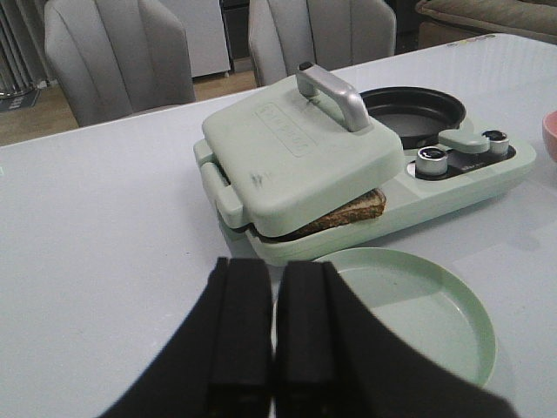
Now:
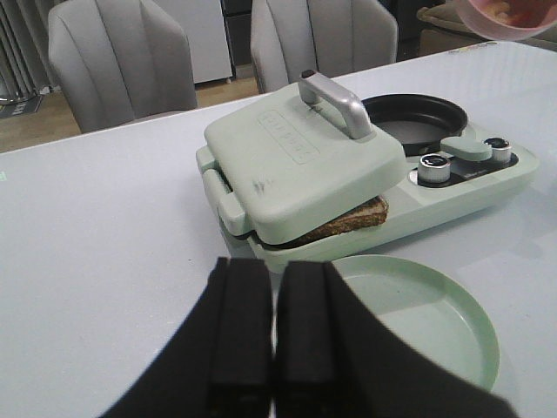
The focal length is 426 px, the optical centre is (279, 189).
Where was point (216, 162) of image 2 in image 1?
[214, 155]
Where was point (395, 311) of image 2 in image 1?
[392, 303]
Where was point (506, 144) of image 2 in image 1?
[504, 136]
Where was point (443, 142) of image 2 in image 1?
[441, 135]
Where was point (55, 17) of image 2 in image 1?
[51, 10]
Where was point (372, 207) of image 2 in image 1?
[369, 200]
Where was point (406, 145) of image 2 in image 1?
[403, 138]
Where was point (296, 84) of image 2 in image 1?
[293, 77]
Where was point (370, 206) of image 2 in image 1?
[367, 199]
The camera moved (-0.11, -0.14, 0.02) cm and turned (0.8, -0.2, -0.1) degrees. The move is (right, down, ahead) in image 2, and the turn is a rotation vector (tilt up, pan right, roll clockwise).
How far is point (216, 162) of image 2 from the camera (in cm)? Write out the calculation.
In image 1: (214, 155)
Lens distortion: small
Corrected for the turn = (214, 155) rotated by (-0.8, 0.2, 0.1) degrees = (216, 161)
Shift in y = 161 − 162 = -1 px, too small to triangulate
Estimated depth ≈ 51.8 cm
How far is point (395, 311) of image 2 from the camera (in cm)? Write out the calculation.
In image 1: (392, 303)
Lens distortion: small
Corrected for the turn = (392, 303) rotated by (-0.8, 0.2, 0.1) degrees = (394, 310)
Shift in x = 394 − 395 = -1 px, too small to triangulate
Estimated depth ≈ 39.6 cm
